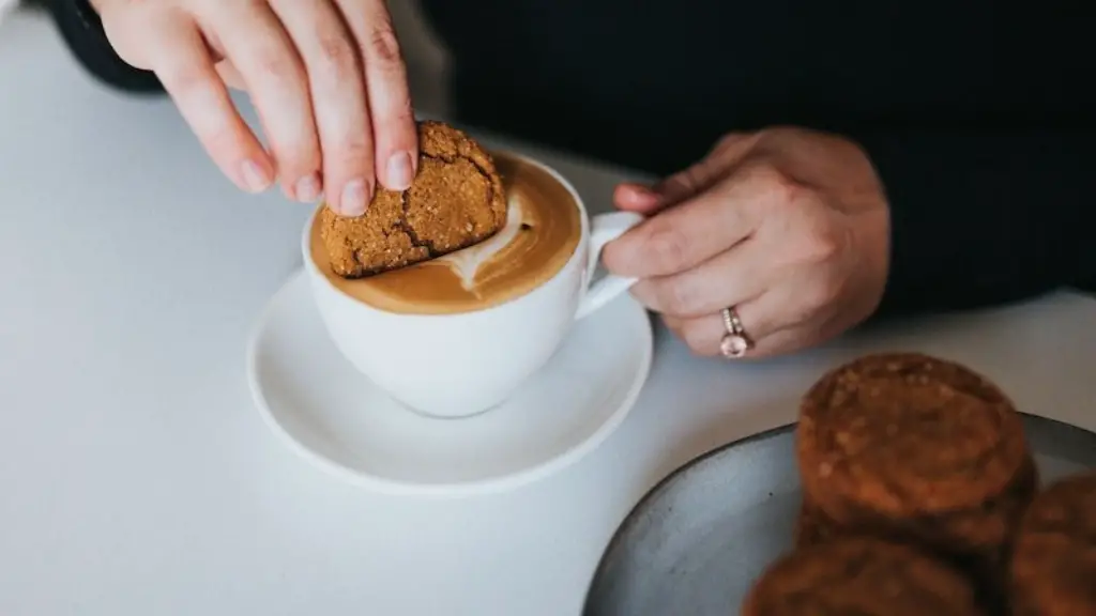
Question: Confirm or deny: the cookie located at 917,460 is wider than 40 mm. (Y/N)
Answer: Y

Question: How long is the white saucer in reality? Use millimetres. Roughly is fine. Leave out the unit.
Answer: 142

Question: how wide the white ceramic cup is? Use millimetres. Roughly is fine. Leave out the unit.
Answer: 104

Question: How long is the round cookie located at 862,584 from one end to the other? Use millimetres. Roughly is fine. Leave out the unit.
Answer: 61

